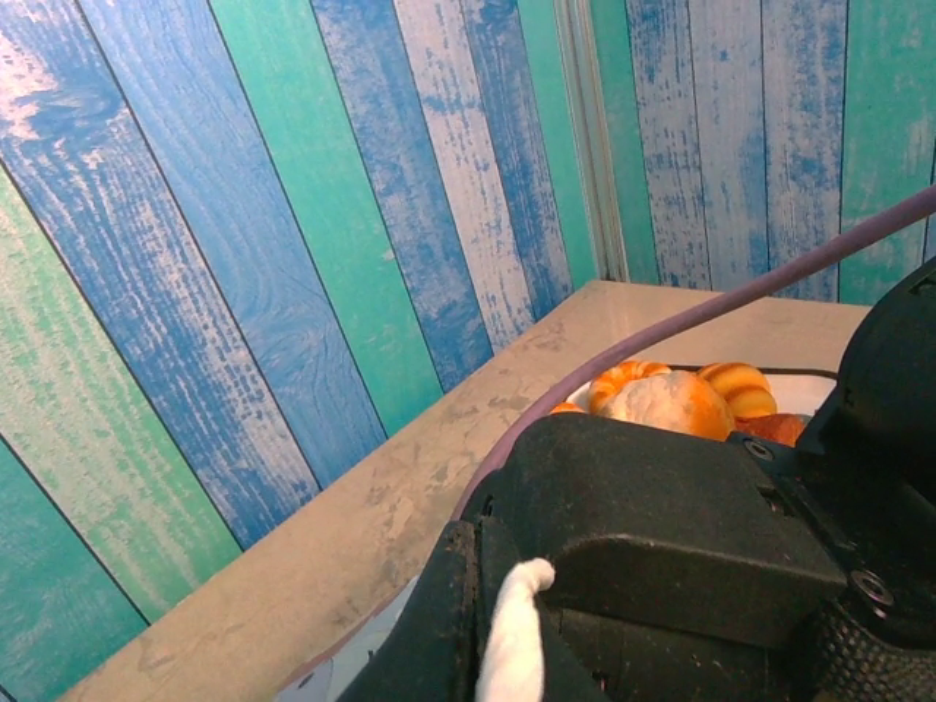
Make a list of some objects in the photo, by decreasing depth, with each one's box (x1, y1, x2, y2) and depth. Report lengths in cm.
1. orange striped croissant: [589, 360, 671, 414], 52.7 cm
2. white plate: [567, 373, 835, 417], 51.6 cm

